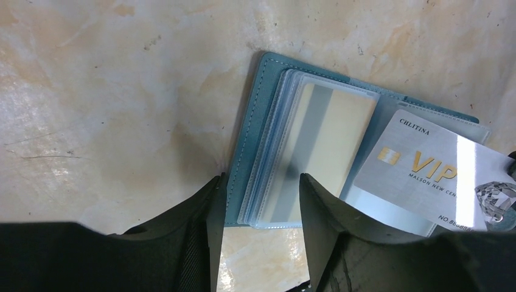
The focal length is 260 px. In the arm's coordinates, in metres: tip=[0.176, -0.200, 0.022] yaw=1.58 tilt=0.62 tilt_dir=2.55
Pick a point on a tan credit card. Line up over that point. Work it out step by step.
Tan credit card: at (328, 140)
Going straight down, the gripper lands at: (262, 180)
Error right in the picture ≈ 0.040 m
Error up in the picture ≈ 0.020 m
Picture right, in the arm's axes = (cos(yaw), sin(yaw)) = (cos(1.58), sin(1.58)) = (-0.009, 1.000)
Picture up, in the arm's axes = (-sin(yaw), cos(yaw)) = (-1.000, -0.009)
Move = error right · picture right + error up · picture up = 0.040 · (-0.009, 1.000) + 0.020 · (-1.000, -0.009) = (-0.020, 0.040) m
Goal = tip + move = (0.176, -0.200) + (-0.020, 0.040) = (0.156, -0.160) m
Length of the move = √((-0.020)² + 0.040²) = 0.045 m
Lined up already (within 0.02 m)? 0.045 ≥ 0.02, so no
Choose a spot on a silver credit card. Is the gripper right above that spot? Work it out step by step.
Silver credit card: at (435, 173)
Going straight down, the gripper lands at: (262, 180)
Error right in the picture ≈ 0.099 m
Error up in the picture ≈ 0.000 m
Picture right, in the arm's axes = (cos(yaw), sin(yaw)) = (cos(1.58), sin(1.58)) = (-0.009, 1.000)
Picture up, in the arm's axes = (-sin(yaw), cos(yaw)) = (-1.000, -0.009)
Move = error right · picture right + error up · picture up = 0.099 · (-0.009, 1.000) + 0.000 · (-1.000, -0.009) = (-0.001, 0.099) m
Goal = tip + move = (0.176, -0.200) + (-0.001, 0.099) = (0.175, -0.101) m
Length of the move = √((-0.001)² + 0.099²) = 0.099 m
Lined up (within 0.02 m)? 0.099 ≥ 0.02, so no
